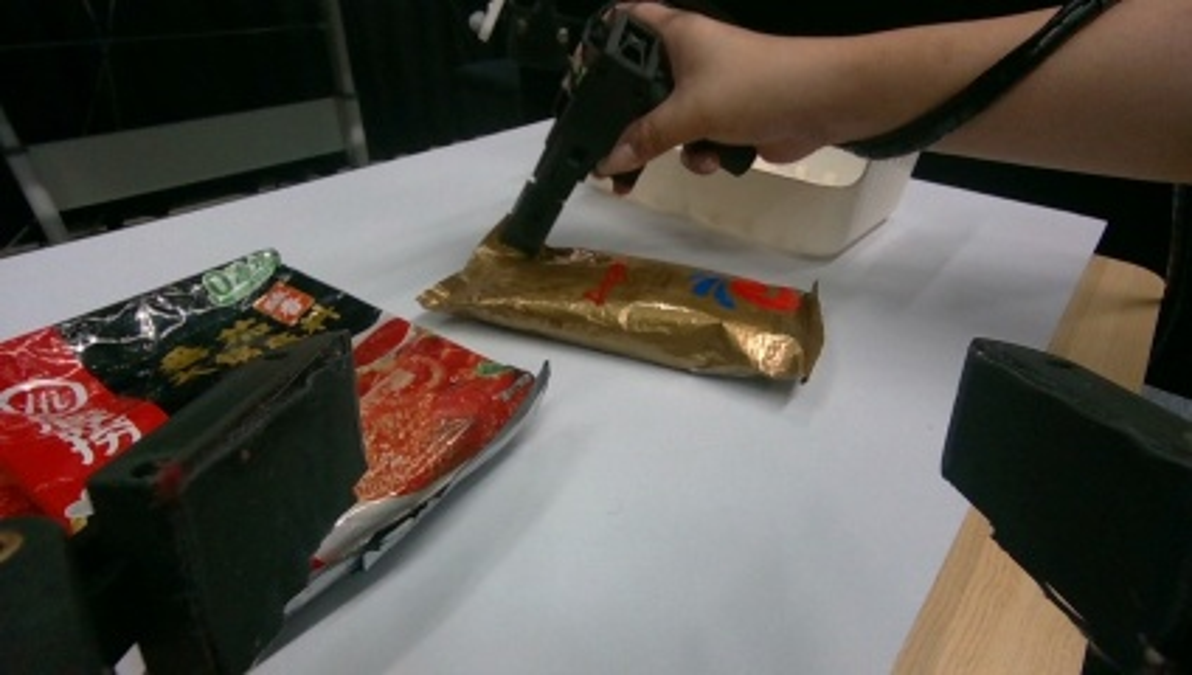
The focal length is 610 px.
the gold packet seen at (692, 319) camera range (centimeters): 29
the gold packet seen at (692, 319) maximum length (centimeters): 19
